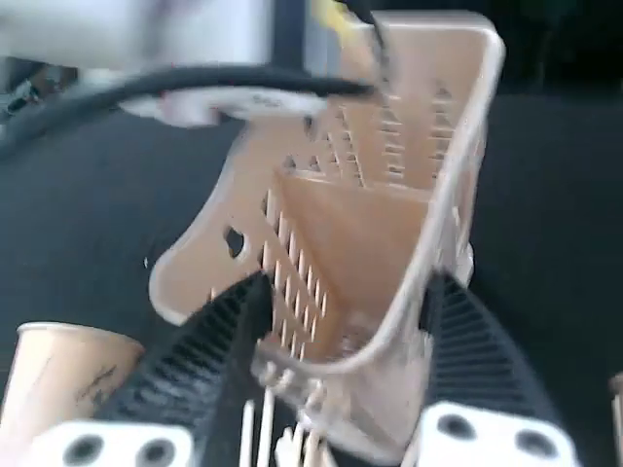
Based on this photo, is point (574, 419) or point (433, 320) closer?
point (433, 320)

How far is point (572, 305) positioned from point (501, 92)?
17.5 cm

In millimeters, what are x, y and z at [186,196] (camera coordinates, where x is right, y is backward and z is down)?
(-103, -382, -27)

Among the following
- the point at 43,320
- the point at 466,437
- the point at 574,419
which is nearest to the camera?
the point at 466,437

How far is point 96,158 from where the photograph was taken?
46.0 centimetres

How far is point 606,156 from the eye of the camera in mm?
278

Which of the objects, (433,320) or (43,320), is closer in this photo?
(433,320)

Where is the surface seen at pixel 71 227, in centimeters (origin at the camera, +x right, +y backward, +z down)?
(-21.5, -40.8, 0.0)

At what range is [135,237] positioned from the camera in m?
0.373

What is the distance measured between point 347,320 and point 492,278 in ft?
0.299

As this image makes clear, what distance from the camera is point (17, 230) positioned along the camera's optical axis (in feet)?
1.423

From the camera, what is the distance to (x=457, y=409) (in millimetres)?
81

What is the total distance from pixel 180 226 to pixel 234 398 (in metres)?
0.282

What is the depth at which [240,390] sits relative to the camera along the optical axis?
0.104 meters

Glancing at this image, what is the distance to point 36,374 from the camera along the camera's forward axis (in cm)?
24.7

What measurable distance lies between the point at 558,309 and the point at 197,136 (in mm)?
332

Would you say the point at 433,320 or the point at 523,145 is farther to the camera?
the point at 523,145

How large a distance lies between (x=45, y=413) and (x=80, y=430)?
0.206 m

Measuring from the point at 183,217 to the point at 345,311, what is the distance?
16.3 centimetres

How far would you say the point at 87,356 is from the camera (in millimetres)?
260

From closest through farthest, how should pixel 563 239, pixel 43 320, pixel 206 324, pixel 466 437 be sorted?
1. pixel 466 437
2. pixel 206 324
3. pixel 563 239
4. pixel 43 320

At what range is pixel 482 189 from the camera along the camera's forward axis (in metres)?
0.293

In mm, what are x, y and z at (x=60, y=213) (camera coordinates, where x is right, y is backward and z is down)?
(-234, -425, -13)
